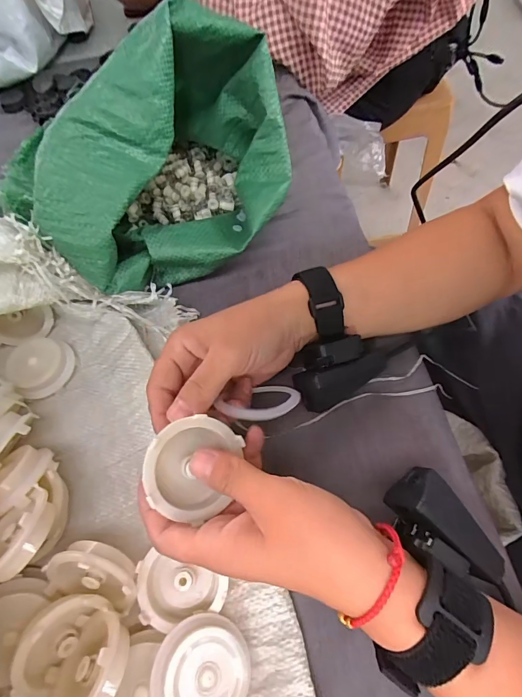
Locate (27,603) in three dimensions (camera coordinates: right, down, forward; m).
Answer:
(-0.143, 0.157, 0.217)

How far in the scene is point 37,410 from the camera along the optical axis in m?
0.319

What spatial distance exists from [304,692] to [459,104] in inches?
68.79

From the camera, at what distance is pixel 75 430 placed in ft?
1.006

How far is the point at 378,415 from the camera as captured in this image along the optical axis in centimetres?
28.8

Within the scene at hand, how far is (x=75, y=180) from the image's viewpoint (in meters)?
0.284

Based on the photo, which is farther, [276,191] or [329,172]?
[329,172]

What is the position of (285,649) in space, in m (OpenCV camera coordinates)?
(0.015, 0.184, 0.213)

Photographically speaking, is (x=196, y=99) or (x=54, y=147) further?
(x=196, y=99)

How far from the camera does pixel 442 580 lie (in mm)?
165

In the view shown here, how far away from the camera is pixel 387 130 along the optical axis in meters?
0.887

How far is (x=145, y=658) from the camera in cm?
20.5

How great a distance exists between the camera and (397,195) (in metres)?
1.407

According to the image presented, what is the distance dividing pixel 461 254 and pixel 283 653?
0.310 metres

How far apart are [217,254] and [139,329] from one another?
3.79 inches

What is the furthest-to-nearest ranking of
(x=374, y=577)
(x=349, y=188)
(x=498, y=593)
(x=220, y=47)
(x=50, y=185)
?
(x=349, y=188), (x=220, y=47), (x=50, y=185), (x=498, y=593), (x=374, y=577)

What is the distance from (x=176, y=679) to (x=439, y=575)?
159mm

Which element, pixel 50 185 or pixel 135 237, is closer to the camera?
pixel 50 185

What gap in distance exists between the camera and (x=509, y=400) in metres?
0.436

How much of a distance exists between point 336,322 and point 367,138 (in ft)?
1.786

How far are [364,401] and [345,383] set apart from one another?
0.122 ft

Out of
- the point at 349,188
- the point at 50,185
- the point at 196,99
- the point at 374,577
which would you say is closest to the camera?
the point at 374,577

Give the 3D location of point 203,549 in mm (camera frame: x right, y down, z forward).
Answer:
(-28, 100, 176)
